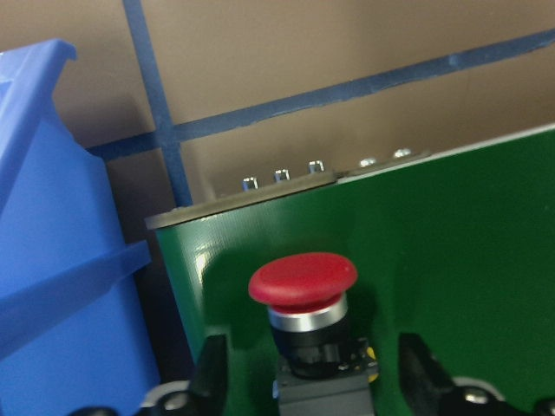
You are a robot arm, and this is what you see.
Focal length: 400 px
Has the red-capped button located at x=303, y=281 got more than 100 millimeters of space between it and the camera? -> Yes
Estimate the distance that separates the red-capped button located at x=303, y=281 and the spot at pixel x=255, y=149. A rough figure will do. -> roughly 111 millimeters
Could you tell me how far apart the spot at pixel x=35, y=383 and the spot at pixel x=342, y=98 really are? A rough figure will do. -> Somewhere around 202 millimeters.
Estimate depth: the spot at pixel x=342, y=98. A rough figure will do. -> 237 millimeters, roughly.
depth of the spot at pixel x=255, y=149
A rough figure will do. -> 239 millimeters, roughly.
